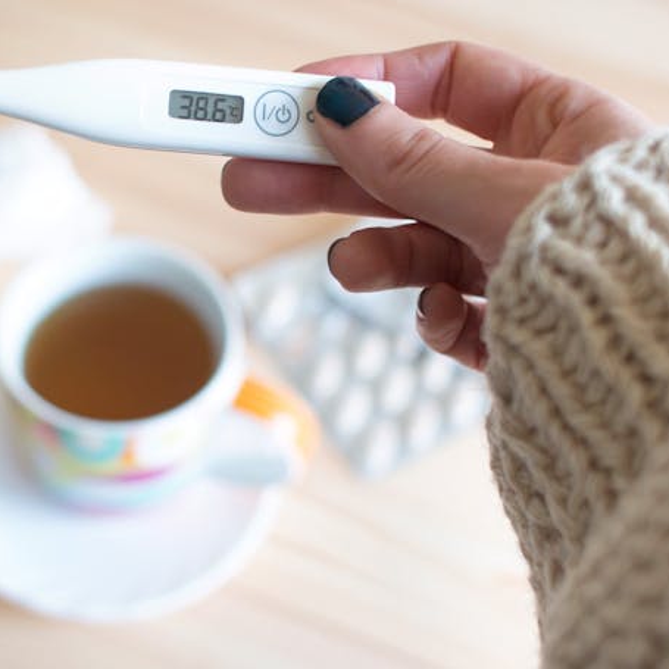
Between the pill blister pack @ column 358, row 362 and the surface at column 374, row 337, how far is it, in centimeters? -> about 1.1 centimeters
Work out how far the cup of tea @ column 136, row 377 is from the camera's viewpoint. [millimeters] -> about 478 millimeters
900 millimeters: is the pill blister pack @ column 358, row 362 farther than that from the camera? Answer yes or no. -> no
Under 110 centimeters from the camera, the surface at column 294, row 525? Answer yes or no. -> yes
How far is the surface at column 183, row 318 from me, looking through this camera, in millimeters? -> about 481 millimeters
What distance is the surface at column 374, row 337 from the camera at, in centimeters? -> about 51.0 centimeters
